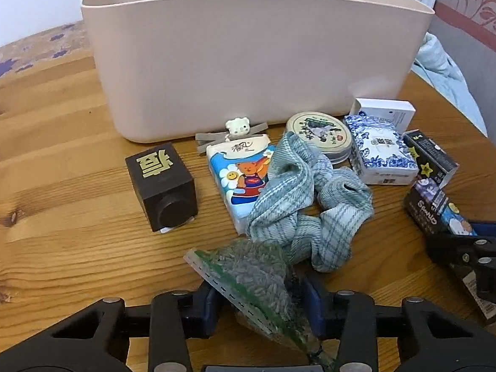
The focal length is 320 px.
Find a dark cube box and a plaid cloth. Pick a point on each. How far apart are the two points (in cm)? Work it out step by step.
Dark cube box: at (161, 190), depth: about 17.1 cm
Plaid cloth: at (306, 202), depth: about 16.7 cm
Gap across the image: about 8.0 cm
Depth gap = 17.1 - 16.7 = 0.4 cm
Distance = sqrt(gap across the image^2 + depth gap^2) = sqrt(8.0^2 + 0.4^2) = 8.0 cm
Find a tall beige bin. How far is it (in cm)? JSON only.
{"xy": [256, 53], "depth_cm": 19.1}
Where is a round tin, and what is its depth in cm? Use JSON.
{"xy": [318, 132], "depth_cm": 23.4}
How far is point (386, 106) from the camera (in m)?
0.25
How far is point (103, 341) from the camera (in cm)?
6.9
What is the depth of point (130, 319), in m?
0.09
